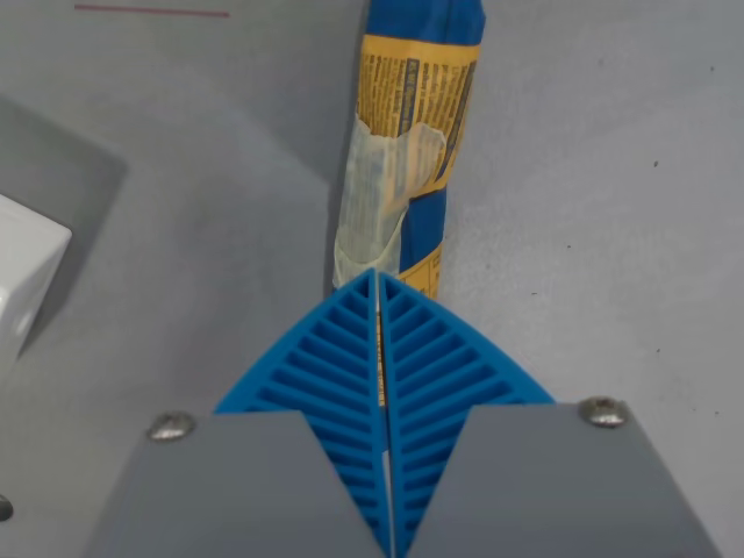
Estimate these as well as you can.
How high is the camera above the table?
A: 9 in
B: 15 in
A
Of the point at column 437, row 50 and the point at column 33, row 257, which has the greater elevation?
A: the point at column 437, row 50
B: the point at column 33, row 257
A
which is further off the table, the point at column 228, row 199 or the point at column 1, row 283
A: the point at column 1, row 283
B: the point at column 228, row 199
A
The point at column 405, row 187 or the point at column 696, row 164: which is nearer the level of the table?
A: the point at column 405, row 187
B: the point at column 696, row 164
B
